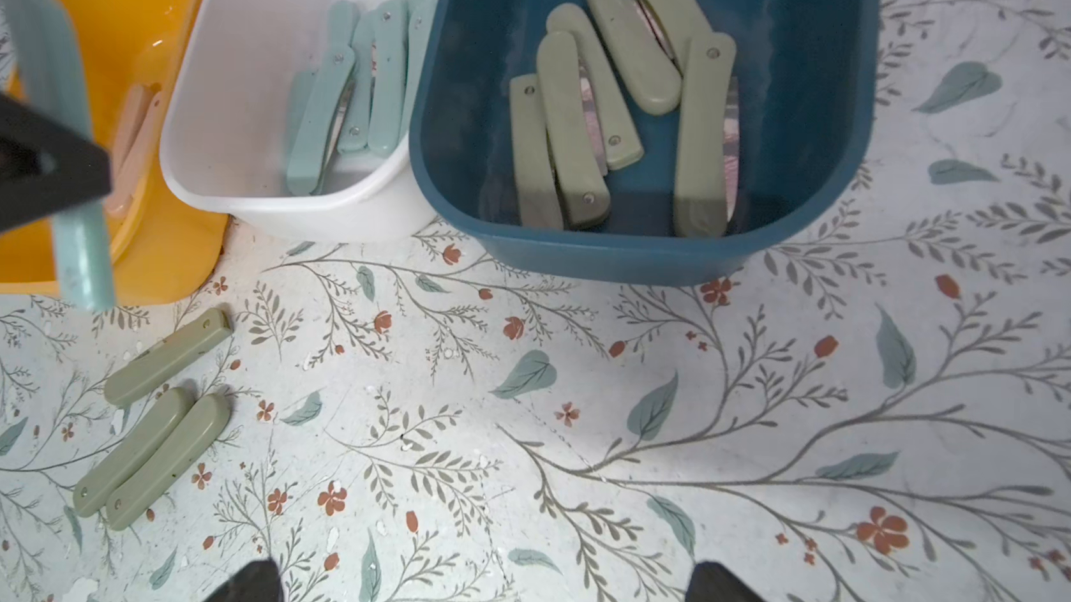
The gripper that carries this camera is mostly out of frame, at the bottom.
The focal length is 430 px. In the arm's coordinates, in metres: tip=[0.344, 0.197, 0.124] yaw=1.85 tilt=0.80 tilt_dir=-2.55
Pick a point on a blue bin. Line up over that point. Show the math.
Blue bin: pixel (798, 18)
Spot straight below the gripper: (558, 533)
Offset right in the picture ≈ 0.124 m
Offset up in the picture ≈ 0.216 m
Picture right, in the arm's axes = (cos(yaw), sin(yaw)) = (cos(1.85), sin(1.85)) = (-0.276, 0.961)
Picture up, in the arm's axes = (-sin(yaw), cos(yaw)) = (-0.961, -0.276)
Move = offset right · picture right + offset up · picture up = 0.124 · (-0.276, 0.961) + 0.216 · (-0.961, -0.276) = (-0.242, 0.060) m
New position = tip + move = (0.344, 0.197) + (-0.242, 0.060) = (0.102, 0.257) m
Distance to move = √((-0.242)² + 0.060²) = 0.249 m
Lined up to begin with (within 0.02 m)? 0.249 ≥ 0.02, so no
